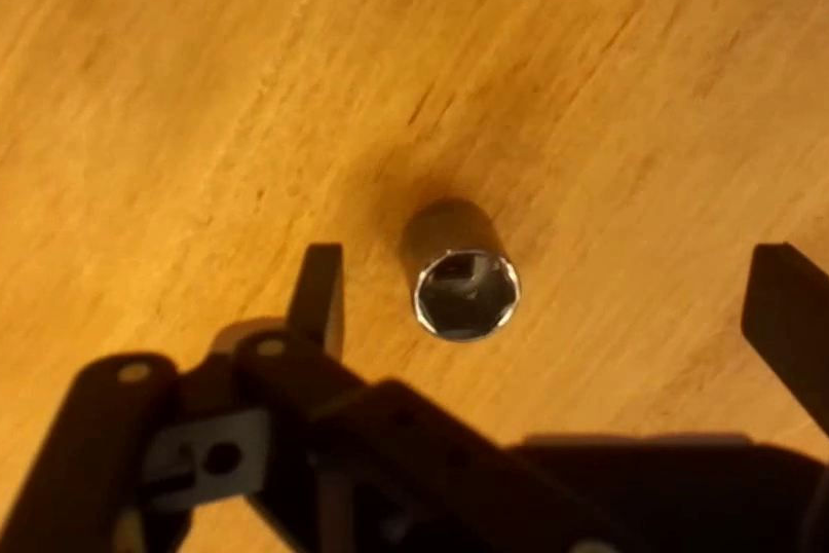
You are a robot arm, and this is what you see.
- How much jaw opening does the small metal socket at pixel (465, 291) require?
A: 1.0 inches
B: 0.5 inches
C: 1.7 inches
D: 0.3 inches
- A
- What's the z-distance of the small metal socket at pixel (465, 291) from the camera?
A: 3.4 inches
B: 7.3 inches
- B
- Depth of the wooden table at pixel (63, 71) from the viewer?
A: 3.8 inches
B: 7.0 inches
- B
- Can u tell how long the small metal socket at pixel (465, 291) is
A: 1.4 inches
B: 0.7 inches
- A
